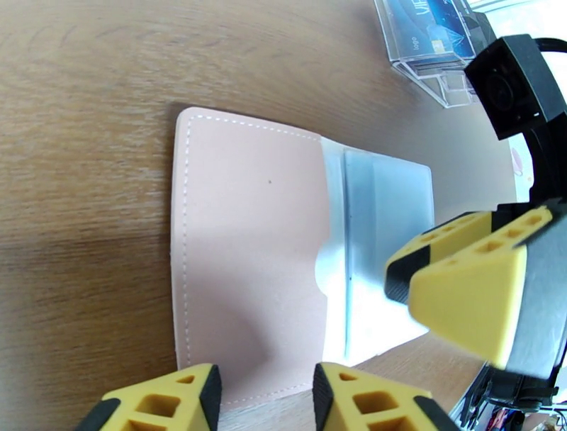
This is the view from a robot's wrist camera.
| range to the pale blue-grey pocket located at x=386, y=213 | 5 in |
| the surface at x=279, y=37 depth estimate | 5 in |
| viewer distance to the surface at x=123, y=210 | 3 in |
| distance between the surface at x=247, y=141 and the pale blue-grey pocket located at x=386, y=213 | 3 in |
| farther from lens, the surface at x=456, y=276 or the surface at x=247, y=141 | the surface at x=247, y=141 |
